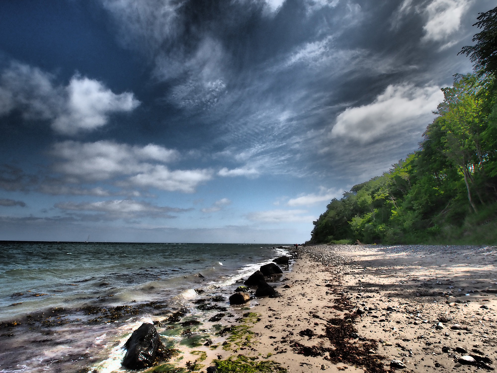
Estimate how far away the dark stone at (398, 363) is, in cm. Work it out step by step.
Edge pixels: (390, 362), (406, 366)
Actual size ≈ 28.0 cm
Size in pixels = sqrt((406 - 390)^2 + (366 - 362)^2) = 16 px
Focal length ≈ 210 px
Depth = focal length * actual size / size in pixels = 210 * 28.0 / 16 = 367.5 cm
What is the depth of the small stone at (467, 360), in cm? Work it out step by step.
Edge pixels: (457, 359), (476, 360)
Actual size ≈ 29.1 cm
Size in pixels = sqrt((476 - 457)^2 + (360 - 359)^2) = 19 px
Depth = focal length * actual size / size in pixels = 210 * 29.1 / 19 = 321.6 cm
